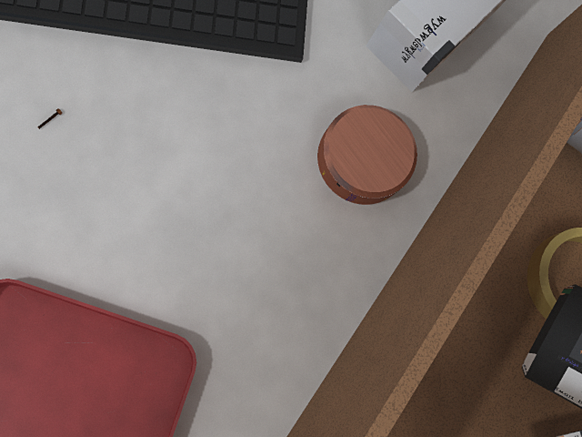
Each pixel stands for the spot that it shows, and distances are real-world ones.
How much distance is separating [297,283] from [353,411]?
0.191m

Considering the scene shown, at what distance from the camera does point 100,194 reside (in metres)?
0.683

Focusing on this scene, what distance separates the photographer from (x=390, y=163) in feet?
2.287

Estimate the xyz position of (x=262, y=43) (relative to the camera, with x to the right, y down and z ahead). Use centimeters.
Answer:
(-2.6, -15.9, 72.2)

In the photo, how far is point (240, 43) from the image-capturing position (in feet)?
2.357

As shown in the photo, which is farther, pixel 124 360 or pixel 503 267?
pixel 503 267

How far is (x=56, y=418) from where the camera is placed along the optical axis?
63.7 centimetres

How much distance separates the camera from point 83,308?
65.8 cm

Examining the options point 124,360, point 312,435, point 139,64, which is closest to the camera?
point 312,435

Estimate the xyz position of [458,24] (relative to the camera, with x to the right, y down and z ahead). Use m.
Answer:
(0.145, -0.168, 0.691)

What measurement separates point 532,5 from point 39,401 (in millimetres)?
591

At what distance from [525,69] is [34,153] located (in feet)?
1.531

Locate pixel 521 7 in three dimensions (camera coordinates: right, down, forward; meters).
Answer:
(0.229, -0.209, 0.793)

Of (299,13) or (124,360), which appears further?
(299,13)

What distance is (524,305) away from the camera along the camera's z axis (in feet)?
2.381

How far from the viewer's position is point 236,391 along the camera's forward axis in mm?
669

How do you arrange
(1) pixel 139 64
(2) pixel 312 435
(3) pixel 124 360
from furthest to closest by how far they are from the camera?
(1) pixel 139 64
(3) pixel 124 360
(2) pixel 312 435

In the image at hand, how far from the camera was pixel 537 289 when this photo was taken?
71.3cm

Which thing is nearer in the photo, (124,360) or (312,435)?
(312,435)

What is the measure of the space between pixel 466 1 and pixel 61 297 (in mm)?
425

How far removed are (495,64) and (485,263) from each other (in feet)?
1.118

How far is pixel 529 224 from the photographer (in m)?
0.743

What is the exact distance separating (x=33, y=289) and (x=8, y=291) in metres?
0.024
